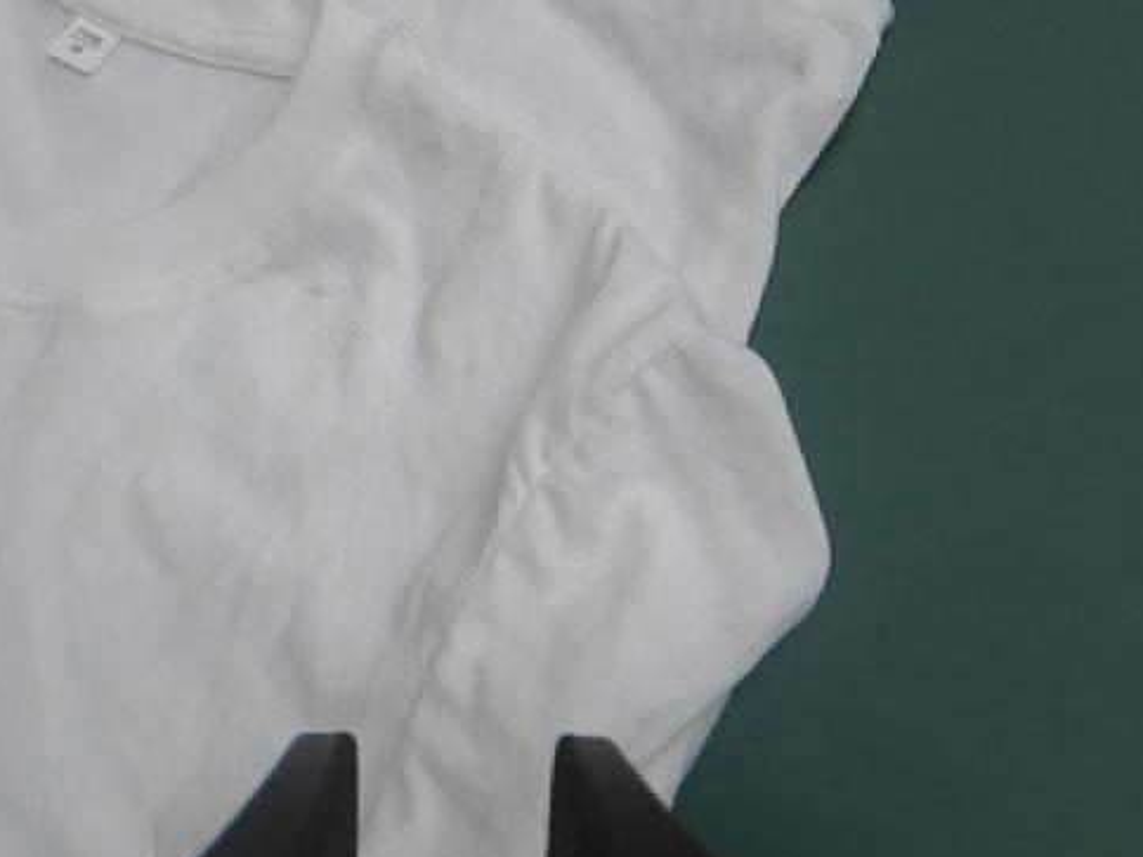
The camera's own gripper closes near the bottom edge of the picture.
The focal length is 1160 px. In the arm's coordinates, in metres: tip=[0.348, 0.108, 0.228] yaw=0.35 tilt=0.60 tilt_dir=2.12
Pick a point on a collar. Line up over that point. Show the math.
Collar: pixel (43, 225)
Going straight down, the gripper lands at: (519, 802)
Gap right in the image ≈ -0.129 m
Gap up in the image ≈ 0.146 m
Image right, in the arm's axes = (cos(yaw), sin(yaw)) = (cos(0.35), sin(0.35)) = (0.939, 0.343)
Image up, in the arm's axes = (-sin(yaw), cos(yaw)) = (-0.343, 0.939)
Move = gap right · image right + gap up · image up = -0.129 · (0.939, 0.343) + 0.146 · (-0.343, 0.939) = (-0.171, 0.093) m
Goal = tip + move = (0.348, 0.108) + (-0.171, 0.093) = (0.177, 0.201) m
Length of the move = √((-0.171)² + 0.093²) = 0.195 m
Already lined up (within 0.02 m)? 0.195 ≥ 0.02, so no
